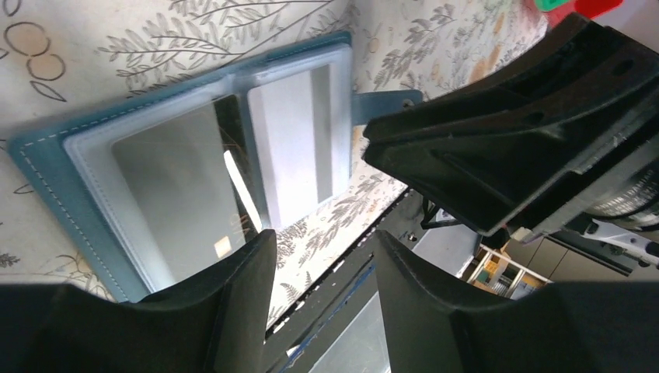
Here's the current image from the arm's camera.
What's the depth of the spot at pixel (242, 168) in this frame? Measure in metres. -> 0.162 metres.
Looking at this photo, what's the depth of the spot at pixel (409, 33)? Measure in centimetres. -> 23.4 centimetres.
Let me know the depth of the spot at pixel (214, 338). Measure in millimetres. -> 65 millimetres.
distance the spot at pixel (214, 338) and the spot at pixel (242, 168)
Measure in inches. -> 4.2 inches.
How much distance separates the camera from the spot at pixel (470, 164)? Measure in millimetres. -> 172 millimetres.
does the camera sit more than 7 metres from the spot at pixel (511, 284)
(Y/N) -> N.
